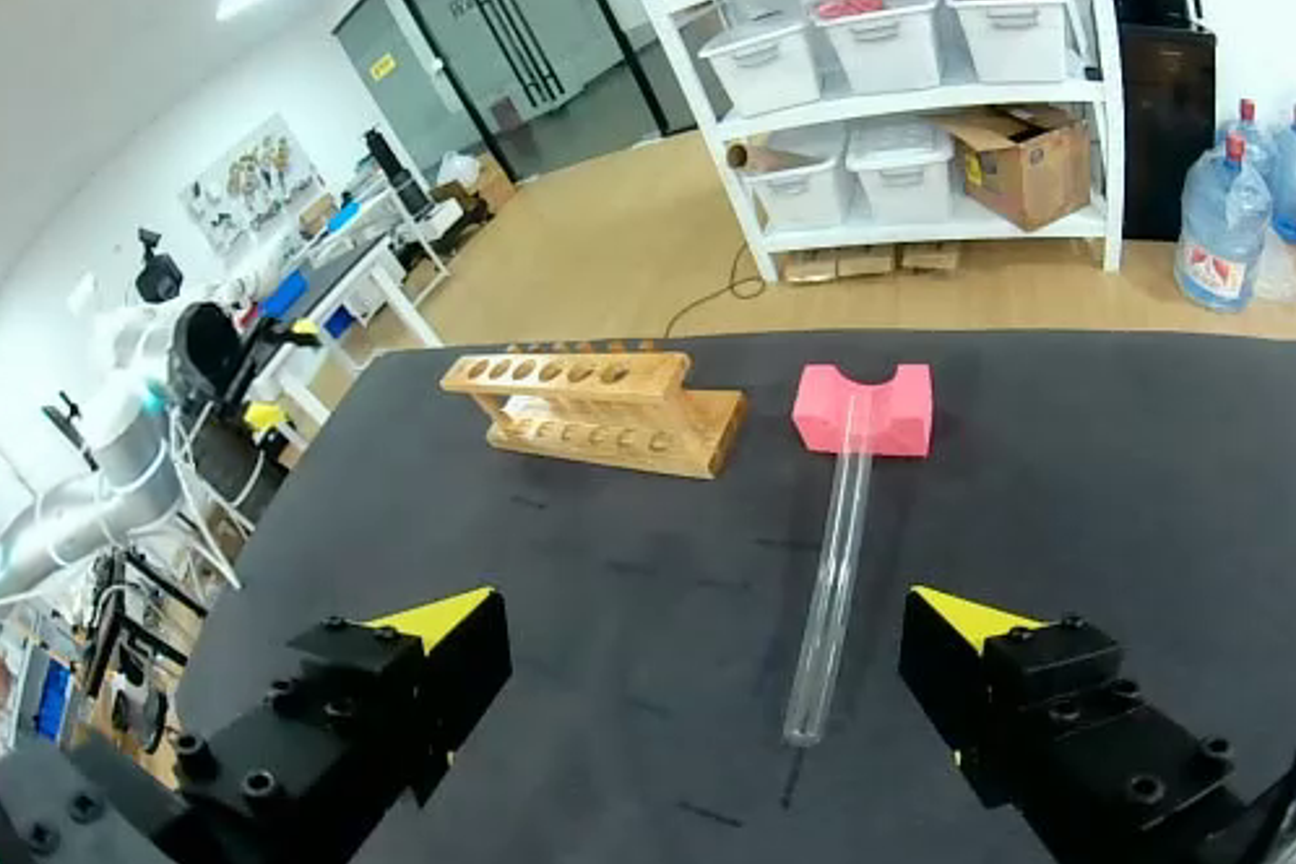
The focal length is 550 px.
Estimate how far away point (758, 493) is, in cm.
34.9
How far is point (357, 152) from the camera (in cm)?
382.9
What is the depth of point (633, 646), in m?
0.303
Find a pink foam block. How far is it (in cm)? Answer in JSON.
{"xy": [899, 407], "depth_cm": 30.5}
